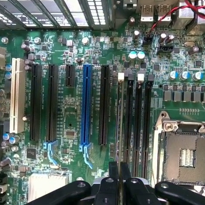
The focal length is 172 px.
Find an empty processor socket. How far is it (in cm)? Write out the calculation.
Pixel: (188, 152)
Endpoints: (186, 184), (189, 132)
Apparent size = √((189 - 186)² + (184 - 132)²) = 52 px
Physical size ≈ 5.9 cm
Distance = focal length × physical size / apparent size = 172 × 5.9 / 52 = 19.5 cm
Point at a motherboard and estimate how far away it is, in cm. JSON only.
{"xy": [70, 114], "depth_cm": 20.4}
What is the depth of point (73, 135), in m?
0.204
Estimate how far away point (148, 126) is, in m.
0.192
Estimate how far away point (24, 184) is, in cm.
21.0
